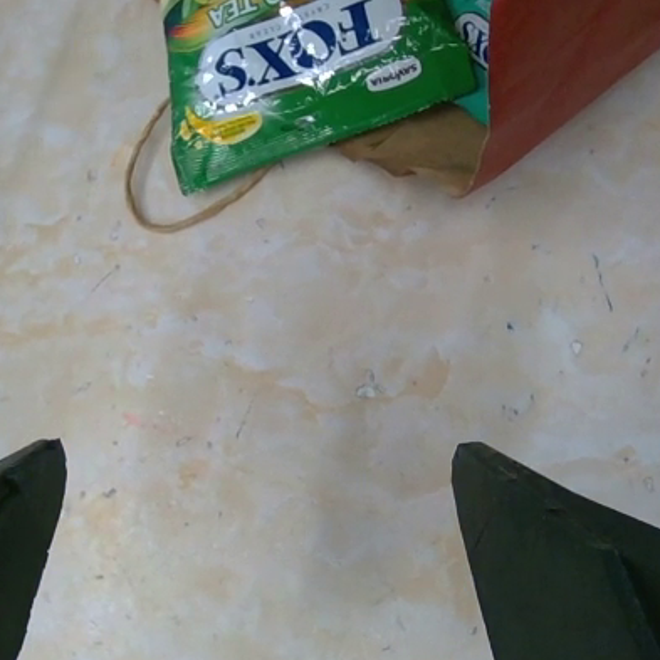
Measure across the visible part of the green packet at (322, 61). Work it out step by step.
True size ~ 13.7 cm
Endpoints: (170, 75), (467, 48)
Size in pixels = sqrt((467 - 170)**2 + (75 - 48)**2) = 298 px
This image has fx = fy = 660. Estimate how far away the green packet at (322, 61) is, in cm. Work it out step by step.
Depth = focal length * true size / size in pixels = 660 * 13.7 / 298 = 30.3 cm
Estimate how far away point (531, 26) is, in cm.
16.8
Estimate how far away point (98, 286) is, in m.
0.331
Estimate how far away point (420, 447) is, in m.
0.266
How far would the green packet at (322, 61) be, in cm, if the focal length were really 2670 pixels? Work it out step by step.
Depth = focal length * true size / size in pixels = 2670 * 13.7 / 298 = 122.7 cm
